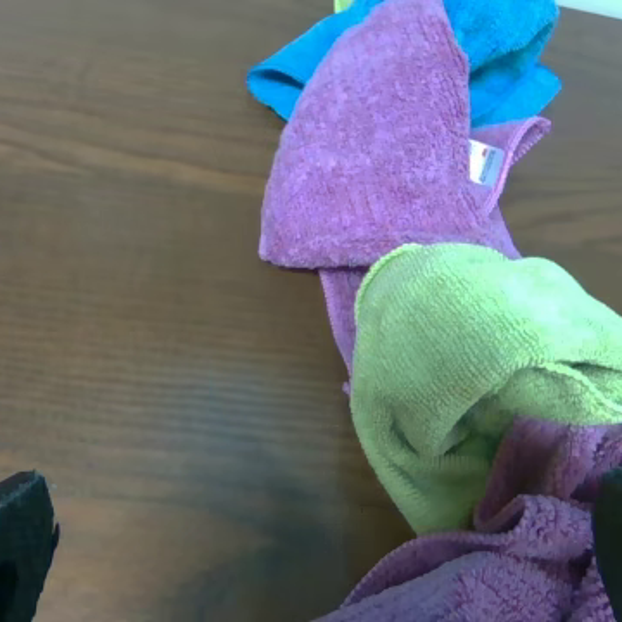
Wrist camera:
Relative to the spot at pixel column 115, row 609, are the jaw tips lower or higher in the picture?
higher

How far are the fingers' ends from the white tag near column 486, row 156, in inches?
9.8

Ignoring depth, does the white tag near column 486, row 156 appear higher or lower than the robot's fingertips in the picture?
higher

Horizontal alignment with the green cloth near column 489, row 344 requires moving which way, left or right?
right

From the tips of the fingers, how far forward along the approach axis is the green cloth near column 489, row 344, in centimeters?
7.4

